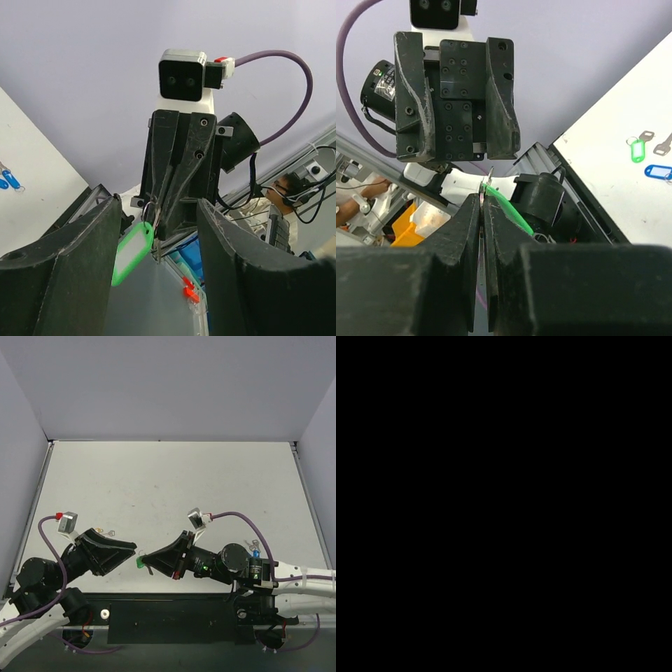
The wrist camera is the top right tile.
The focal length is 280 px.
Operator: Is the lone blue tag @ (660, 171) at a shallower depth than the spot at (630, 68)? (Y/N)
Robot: Y.
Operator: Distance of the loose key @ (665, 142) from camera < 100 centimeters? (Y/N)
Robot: Y.
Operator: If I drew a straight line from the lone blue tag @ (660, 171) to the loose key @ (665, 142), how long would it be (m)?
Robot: Around 0.058 meters.
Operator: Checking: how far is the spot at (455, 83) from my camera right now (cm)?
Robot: Around 22.4 centimeters.
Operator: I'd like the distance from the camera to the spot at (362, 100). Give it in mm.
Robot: Around 286 millimeters.
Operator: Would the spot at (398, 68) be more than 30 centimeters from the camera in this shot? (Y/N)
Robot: N.
